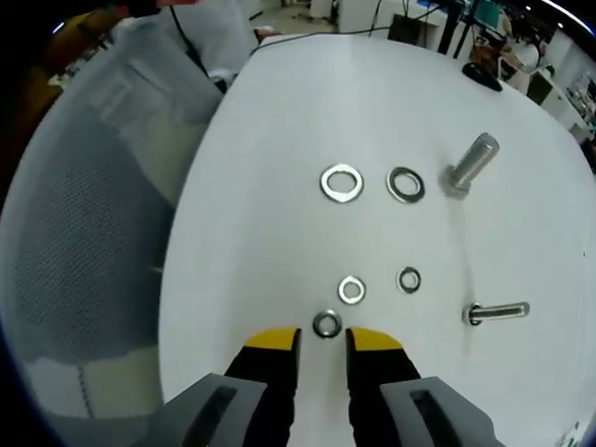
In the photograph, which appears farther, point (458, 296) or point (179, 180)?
point (179, 180)

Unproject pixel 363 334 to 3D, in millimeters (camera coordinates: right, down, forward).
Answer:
(30, 52, 87)

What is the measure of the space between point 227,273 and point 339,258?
3.16 inches

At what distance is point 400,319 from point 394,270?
0.035 m

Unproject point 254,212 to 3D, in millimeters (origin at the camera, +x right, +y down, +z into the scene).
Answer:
(-34, -8, 164)

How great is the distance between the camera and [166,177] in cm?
21.0

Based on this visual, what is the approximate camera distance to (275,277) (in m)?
0.143

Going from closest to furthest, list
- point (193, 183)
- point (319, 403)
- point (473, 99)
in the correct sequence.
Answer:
point (319, 403) → point (193, 183) → point (473, 99)

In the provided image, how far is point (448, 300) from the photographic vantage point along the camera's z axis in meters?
0.123

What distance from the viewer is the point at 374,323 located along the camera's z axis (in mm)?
124

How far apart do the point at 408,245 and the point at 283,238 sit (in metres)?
0.092

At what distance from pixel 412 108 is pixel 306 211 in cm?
18.6

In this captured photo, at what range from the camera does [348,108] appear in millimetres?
204

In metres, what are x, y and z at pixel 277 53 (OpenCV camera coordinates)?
(-0.042, -0.292, 0.283)

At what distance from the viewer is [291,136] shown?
191mm

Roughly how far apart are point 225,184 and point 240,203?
0.085 feet

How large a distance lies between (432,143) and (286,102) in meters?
0.163

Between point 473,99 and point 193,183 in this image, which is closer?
point 193,183

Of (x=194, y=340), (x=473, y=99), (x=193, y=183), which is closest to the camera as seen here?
(x=194, y=340)

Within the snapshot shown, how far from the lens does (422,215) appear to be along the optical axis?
15.0 centimetres

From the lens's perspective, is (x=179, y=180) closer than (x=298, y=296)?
No

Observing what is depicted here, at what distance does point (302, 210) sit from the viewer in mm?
160

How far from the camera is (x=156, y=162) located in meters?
0.206
